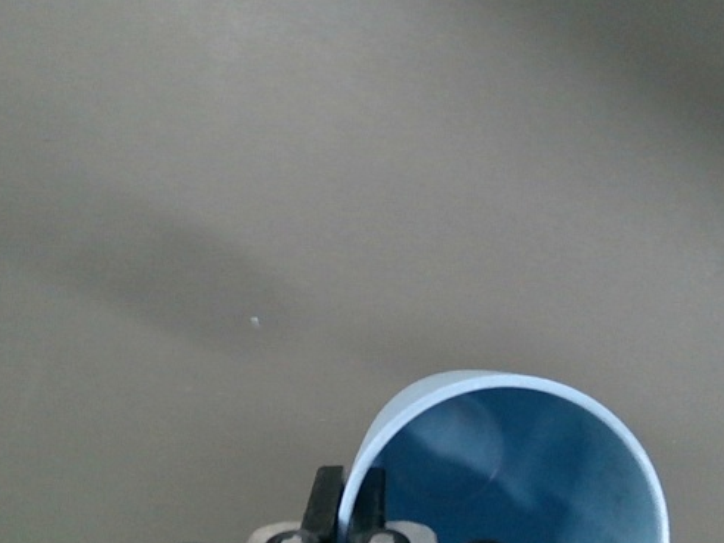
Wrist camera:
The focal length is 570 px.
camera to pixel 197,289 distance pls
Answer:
~42.7cm
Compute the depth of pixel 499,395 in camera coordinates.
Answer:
~21.6cm
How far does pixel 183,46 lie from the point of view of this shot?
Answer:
~39.7cm
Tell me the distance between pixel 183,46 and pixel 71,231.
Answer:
~15.5cm
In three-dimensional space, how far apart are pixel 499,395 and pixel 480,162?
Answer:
~22.3cm
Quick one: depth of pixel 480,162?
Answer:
~39.9cm
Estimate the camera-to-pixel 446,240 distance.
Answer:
~41.0cm
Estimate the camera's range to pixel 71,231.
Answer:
~42.5cm
